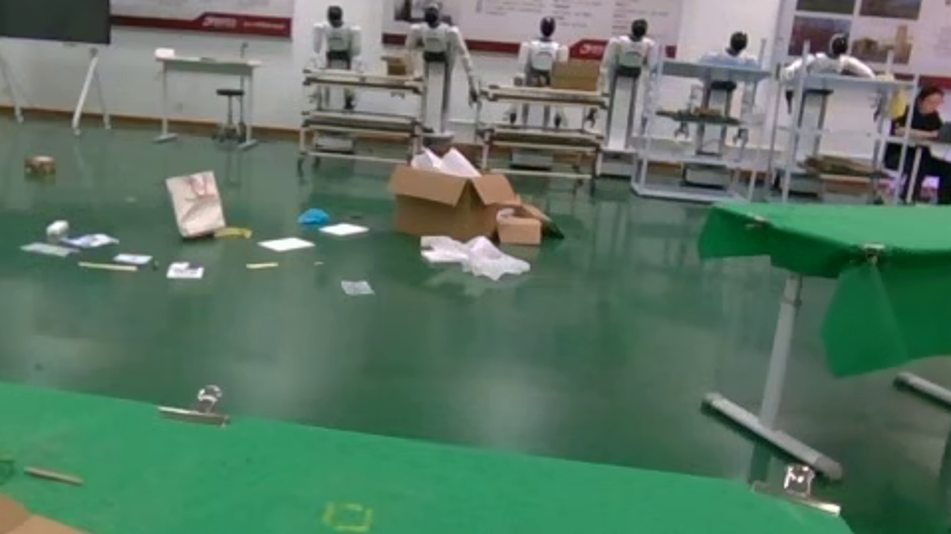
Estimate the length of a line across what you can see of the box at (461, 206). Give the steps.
True size ≈ 60.8 cm
Endpoints: (396, 199), (498, 210)
Size in the image = √((498 − 396)² + (210 − 199)²) = 103 px
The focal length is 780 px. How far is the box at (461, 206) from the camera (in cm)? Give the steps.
Distance from the camera = focal length × true size ÷ size in the image = 780 × 60.8 ÷ 103 = 460.4 cm
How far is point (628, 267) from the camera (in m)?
4.23
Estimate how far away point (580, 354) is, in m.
3.10
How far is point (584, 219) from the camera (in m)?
5.19
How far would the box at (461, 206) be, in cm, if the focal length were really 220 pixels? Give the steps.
Distance from the camera = focal length × true size ÷ size in the image = 220 × 60.8 ÷ 103 = 129.9 cm
